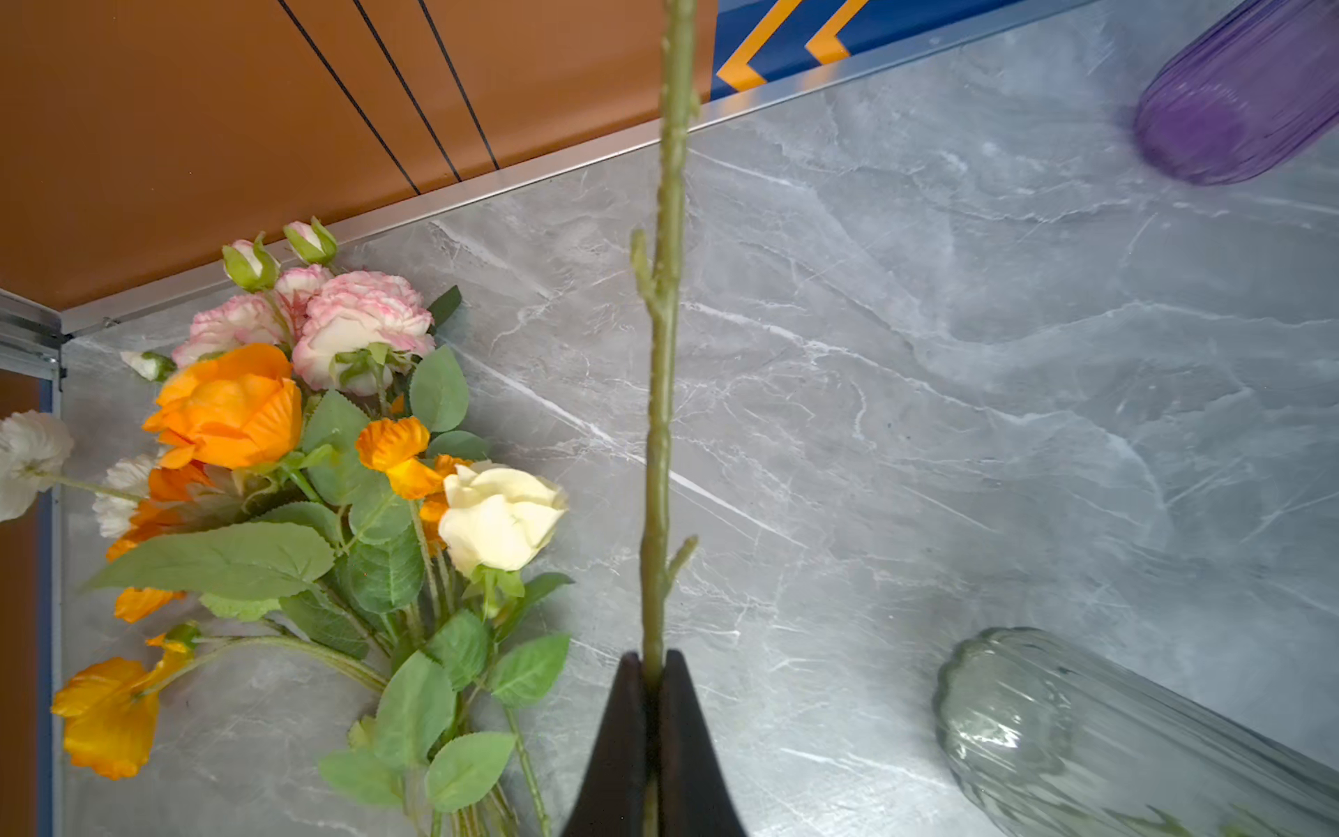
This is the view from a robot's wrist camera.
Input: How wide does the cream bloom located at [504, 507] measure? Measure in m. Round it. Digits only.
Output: 0.06
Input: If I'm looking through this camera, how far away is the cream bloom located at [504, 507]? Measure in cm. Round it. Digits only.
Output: 27
